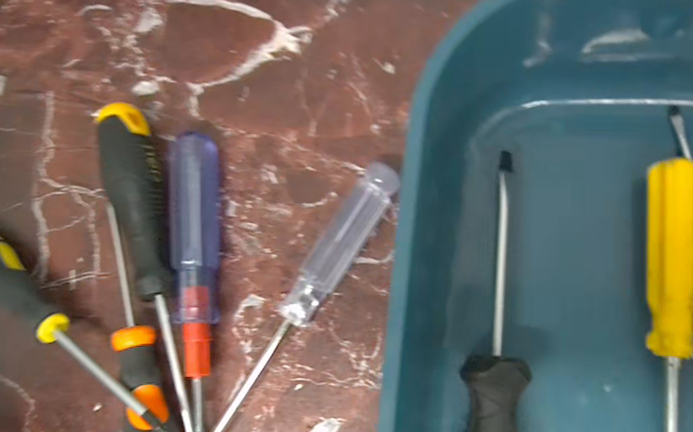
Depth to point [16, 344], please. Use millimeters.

Point [16, 344] sits about 279 millimetres away.

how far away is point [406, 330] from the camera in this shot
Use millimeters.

About 182 millimetres.

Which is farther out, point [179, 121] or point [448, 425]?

Point [179, 121] is further away.

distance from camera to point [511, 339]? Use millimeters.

231 millimetres, roughly.

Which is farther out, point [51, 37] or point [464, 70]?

Probably point [51, 37].

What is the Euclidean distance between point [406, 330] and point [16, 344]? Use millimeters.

Close to 214 millimetres.

